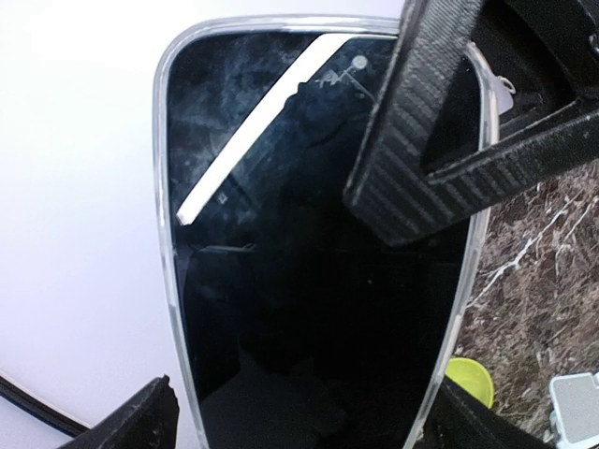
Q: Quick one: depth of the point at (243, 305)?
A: 73 mm
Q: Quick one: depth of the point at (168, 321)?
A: 500 mm
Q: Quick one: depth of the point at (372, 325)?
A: 69 mm
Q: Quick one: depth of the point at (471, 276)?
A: 63 mm
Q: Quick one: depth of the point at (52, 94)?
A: 339 mm
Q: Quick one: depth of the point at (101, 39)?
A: 337 mm
